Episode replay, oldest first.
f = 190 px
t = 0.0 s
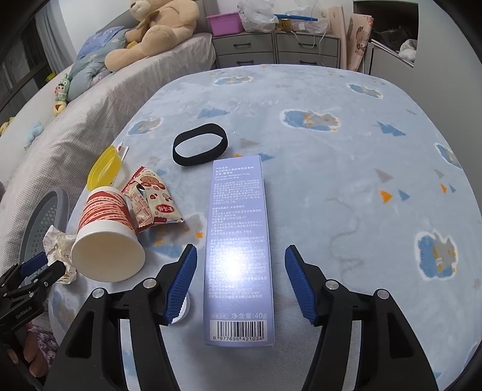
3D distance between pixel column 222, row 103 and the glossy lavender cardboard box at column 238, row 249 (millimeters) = 268
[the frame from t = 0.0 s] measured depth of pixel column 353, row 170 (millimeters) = 177
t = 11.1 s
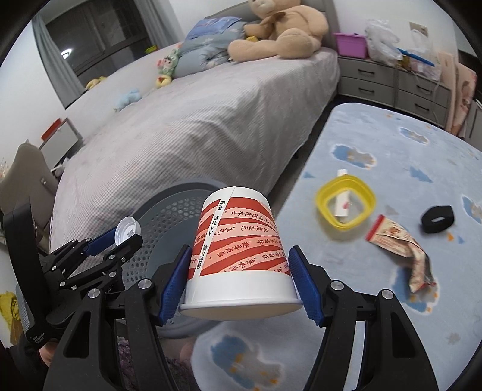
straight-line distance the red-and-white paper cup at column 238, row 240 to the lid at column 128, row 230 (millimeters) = 176
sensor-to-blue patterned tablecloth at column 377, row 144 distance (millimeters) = 283
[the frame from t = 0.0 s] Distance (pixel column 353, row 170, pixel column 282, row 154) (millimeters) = 84
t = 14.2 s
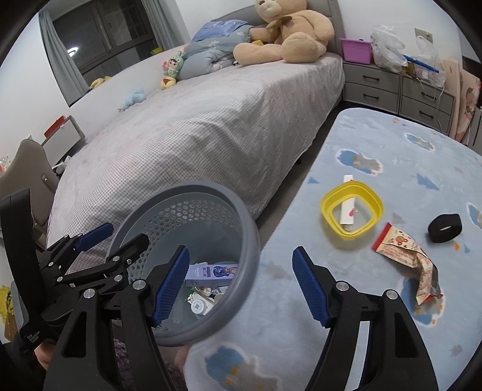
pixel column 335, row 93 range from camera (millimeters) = 928
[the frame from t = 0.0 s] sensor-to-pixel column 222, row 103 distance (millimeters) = 291
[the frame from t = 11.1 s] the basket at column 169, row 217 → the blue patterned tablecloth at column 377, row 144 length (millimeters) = 456
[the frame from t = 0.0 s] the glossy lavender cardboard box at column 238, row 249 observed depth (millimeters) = 119
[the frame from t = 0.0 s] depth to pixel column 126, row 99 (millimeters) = 529
